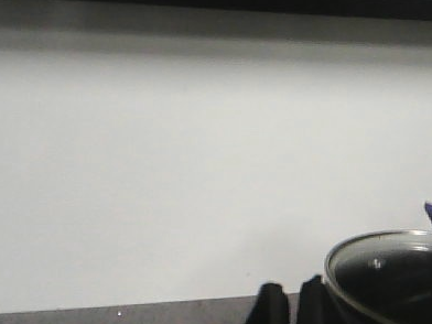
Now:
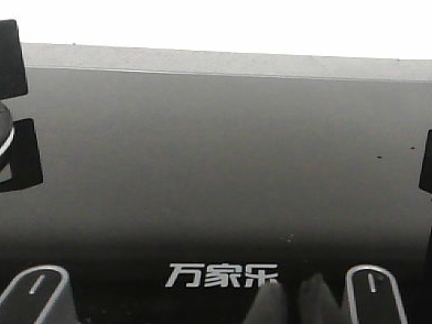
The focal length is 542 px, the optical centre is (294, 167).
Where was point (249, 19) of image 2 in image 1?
[136, 280]
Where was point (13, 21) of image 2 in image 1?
out of view
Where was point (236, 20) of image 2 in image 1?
[123, 282]
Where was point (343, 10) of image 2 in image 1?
[228, 263]
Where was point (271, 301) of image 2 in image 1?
on the gripper
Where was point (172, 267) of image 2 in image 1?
out of view
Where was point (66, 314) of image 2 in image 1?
out of view
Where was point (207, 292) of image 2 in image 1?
out of view
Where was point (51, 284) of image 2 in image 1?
out of view
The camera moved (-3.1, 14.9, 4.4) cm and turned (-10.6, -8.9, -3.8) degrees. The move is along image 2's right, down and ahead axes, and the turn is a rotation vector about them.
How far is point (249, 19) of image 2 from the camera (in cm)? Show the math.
Same point in image 1: (136, 280)
Lens distortion: small
With the camera's turn undone = (136, 280) rotated by (10.6, 8.9, 3.8) degrees = (223, 169)
Shift in y = 169 - 19 = 150 px
Pixels from centre = 169 - 167 = 2 px
Depth = (focal length · move down - pixels from centre · move ahead) / shift = (542 · 14.9 - 2 · 4.4) / 150 = (8075.8 - 8.8) / 150 = 8067 / 150 = 53.8 cm
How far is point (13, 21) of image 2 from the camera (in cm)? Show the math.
Same point in image 1: out of view, so can't triangulate
Depth ≈ 35.2 cm
